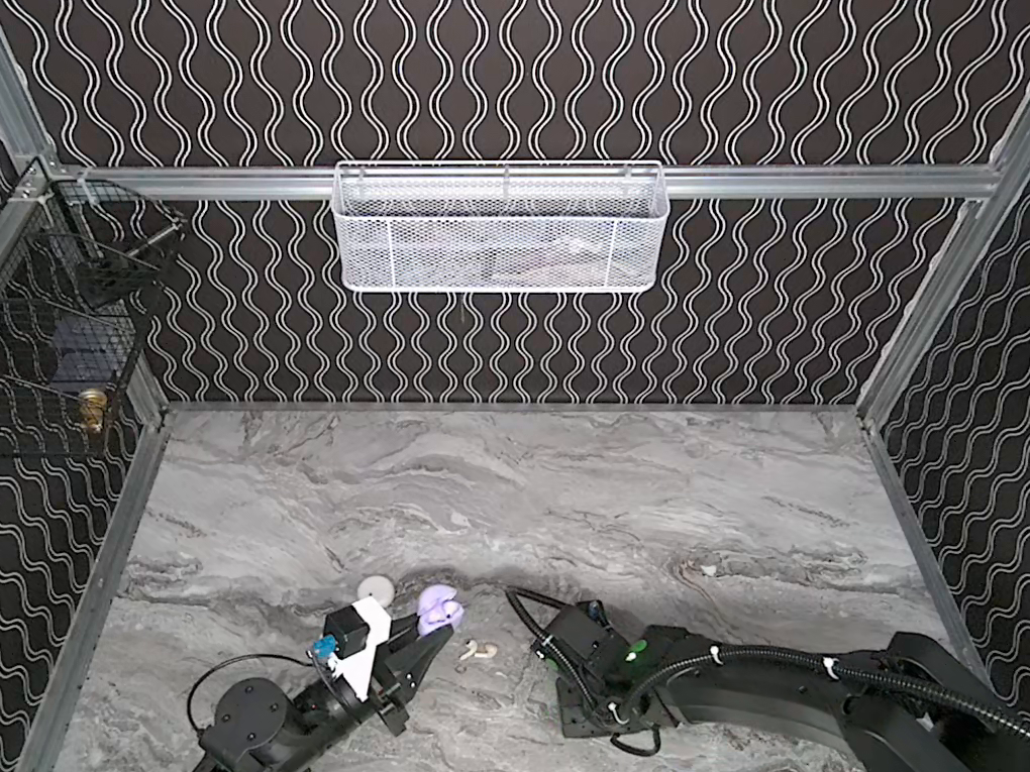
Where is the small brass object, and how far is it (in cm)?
(90, 400), 83.7 cm
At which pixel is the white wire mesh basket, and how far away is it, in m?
(474, 228), 1.039 m
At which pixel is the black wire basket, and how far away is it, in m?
(46, 333), 0.962 m
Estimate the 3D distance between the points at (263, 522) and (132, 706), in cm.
29.7
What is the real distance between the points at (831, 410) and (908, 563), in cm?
29.9
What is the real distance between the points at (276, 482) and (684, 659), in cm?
70.3
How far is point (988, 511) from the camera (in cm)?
98.3
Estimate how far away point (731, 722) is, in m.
0.593
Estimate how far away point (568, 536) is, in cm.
107.6
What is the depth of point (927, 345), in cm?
112.7
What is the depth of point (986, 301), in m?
0.994
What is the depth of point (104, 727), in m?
0.899
